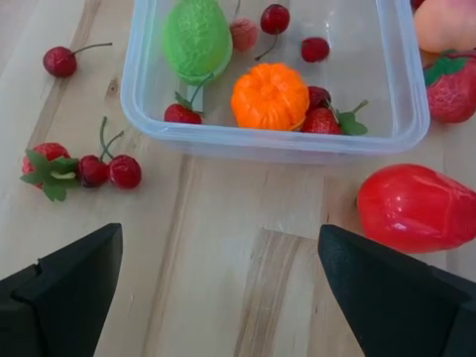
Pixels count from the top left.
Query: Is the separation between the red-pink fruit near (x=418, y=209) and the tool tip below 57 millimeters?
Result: no
